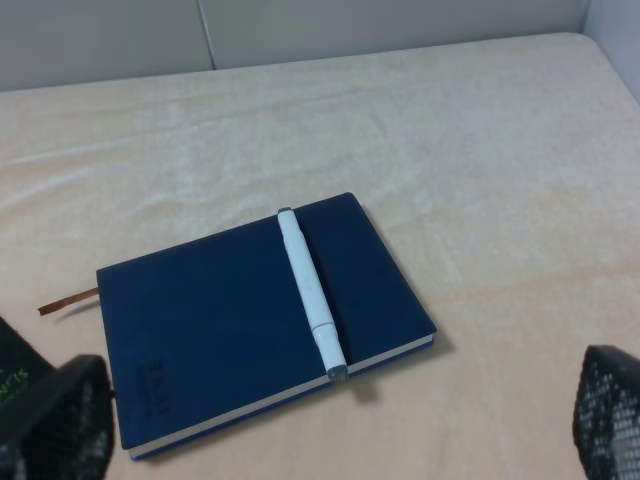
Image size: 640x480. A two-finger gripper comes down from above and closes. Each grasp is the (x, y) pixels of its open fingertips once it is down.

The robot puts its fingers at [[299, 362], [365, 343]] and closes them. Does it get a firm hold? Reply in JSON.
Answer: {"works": false, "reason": "off_balance"}

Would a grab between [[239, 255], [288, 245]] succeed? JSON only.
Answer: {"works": false, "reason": "finger_hits_object"}

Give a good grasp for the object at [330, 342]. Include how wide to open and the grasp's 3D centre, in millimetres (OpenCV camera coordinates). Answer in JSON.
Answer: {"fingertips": [[282, 292], [333, 279]], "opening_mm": 38, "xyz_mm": [-10, 32, 430]}

